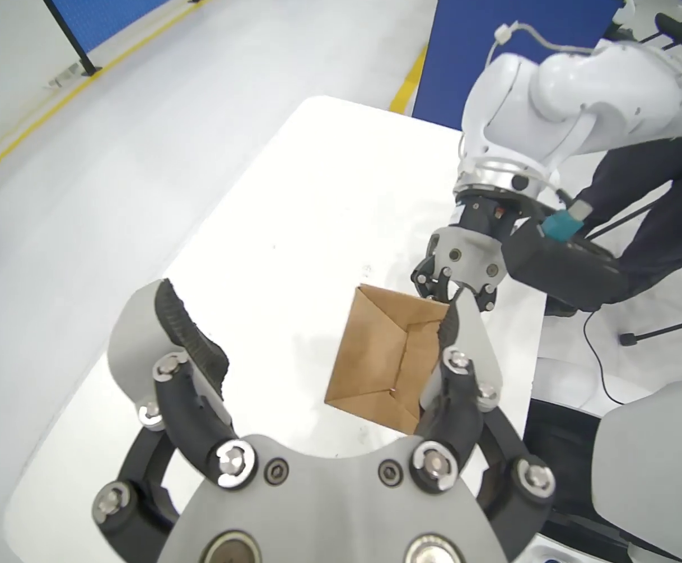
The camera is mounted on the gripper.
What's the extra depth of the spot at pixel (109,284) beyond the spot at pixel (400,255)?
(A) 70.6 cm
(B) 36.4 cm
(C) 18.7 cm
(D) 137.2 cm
A
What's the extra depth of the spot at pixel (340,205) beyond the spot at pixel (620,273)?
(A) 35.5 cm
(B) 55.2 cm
A
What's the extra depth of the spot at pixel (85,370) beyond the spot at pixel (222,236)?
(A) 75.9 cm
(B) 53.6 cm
B
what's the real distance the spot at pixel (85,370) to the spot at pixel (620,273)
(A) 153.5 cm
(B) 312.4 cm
A
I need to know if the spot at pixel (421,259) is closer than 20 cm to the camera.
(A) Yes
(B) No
B
